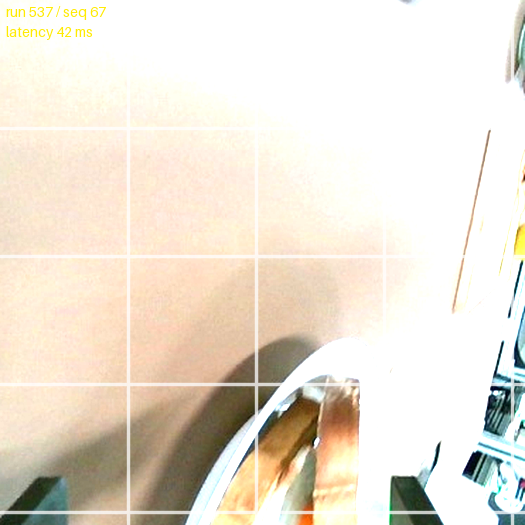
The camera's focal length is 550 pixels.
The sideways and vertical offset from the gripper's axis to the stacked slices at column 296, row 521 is 26 mm right and 63 mm down.
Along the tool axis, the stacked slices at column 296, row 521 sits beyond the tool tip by 96 mm.
